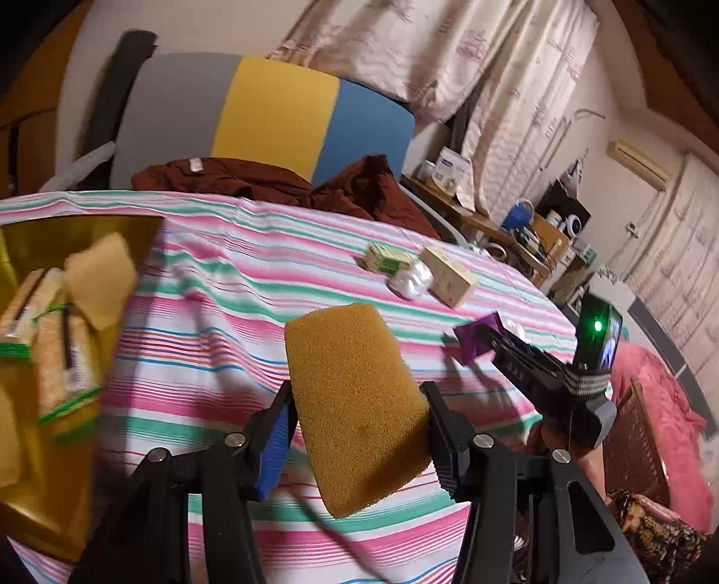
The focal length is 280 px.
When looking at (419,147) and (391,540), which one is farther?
(419,147)

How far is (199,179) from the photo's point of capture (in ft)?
2.106

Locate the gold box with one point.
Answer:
(27,251)

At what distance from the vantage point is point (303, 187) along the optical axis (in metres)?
0.844

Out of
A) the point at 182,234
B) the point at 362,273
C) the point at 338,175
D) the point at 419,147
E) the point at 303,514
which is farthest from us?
the point at 419,147

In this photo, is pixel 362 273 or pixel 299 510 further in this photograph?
pixel 362 273

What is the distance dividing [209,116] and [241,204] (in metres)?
0.587

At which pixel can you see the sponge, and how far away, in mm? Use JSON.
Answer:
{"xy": [355, 413], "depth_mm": 85}

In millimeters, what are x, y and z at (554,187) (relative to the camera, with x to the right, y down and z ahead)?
(1748, -1126, 1773)

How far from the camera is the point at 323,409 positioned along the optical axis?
86 millimetres

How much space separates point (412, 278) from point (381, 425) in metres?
0.291

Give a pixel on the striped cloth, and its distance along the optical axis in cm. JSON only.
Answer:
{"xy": [215, 323], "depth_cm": 18.9}

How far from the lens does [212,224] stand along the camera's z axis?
0.308 m

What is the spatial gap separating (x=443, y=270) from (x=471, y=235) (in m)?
0.935

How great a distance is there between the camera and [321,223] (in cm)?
44.0

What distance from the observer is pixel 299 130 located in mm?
777

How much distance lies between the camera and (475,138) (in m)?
1.122

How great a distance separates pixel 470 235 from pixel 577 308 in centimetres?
184.8

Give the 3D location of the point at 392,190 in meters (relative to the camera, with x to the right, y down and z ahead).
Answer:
(0.117, -0.400, 0.822)

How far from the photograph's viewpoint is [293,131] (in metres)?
0.771
